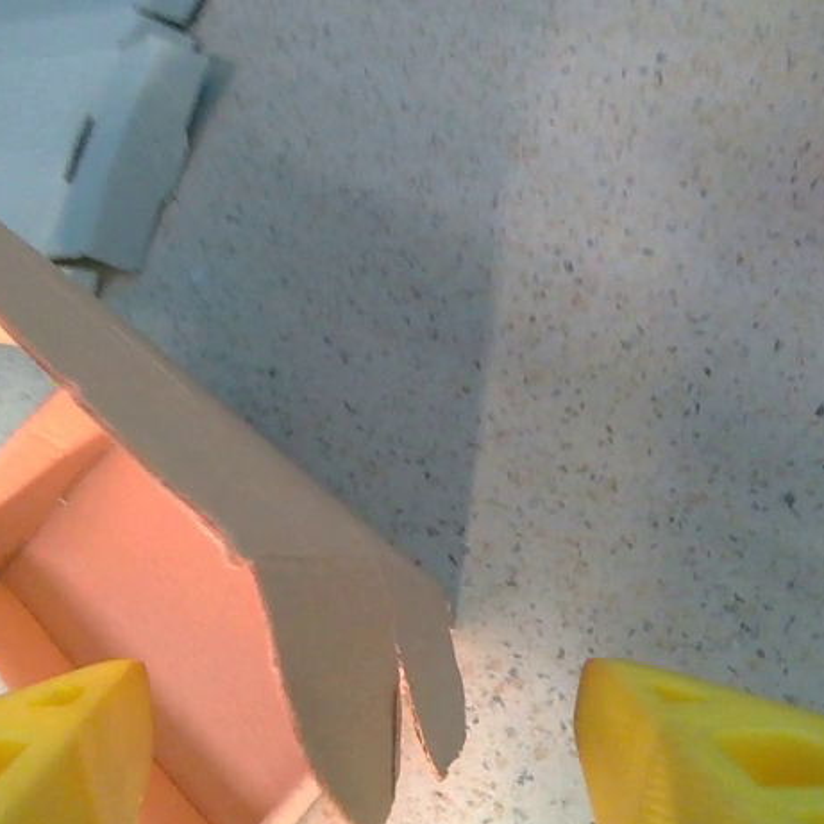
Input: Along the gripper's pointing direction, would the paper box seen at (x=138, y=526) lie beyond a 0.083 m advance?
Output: yes
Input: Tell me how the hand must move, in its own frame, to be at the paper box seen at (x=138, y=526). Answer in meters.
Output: left 0.082, down 0.073, forward 0.149
